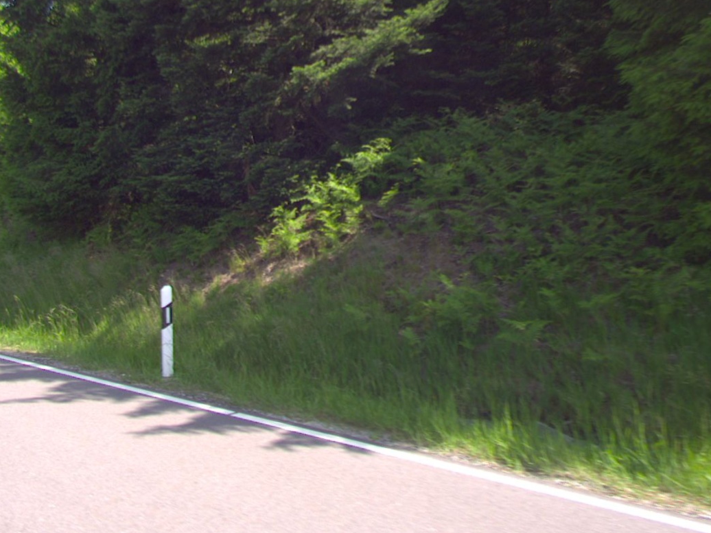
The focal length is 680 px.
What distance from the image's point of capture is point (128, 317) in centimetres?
1148

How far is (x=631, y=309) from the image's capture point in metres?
7.51

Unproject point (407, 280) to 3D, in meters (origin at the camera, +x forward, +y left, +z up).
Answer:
(9.30, -0.67, -0.18)

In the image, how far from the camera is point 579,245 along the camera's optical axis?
8287mm

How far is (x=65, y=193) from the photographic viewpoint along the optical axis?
14.3m

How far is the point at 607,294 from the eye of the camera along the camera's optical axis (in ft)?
25.7

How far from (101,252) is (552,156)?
31.2 ft

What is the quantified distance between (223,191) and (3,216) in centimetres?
1008

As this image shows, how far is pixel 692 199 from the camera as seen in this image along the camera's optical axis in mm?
8081

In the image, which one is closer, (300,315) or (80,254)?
(300,315)

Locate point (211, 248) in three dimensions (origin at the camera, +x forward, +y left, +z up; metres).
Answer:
(12.07, 2.58, 0.31)

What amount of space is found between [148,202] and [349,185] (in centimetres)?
605

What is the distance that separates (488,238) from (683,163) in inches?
96.2

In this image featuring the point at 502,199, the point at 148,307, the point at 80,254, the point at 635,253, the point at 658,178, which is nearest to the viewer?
the point at 635,253

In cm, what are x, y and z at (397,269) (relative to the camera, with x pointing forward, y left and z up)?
(970, -56, -3)

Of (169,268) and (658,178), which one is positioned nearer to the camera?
(658,178)

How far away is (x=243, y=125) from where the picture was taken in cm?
1221

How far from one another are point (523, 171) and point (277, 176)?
12.6 ft

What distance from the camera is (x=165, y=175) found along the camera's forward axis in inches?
515

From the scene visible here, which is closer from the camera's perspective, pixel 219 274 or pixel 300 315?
pixel 300 315

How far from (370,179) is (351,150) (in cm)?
80

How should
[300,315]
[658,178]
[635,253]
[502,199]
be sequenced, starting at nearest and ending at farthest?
[635,253] → [658,178] → [300,315] → [502,199]

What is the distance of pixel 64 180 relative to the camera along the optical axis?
1359cm
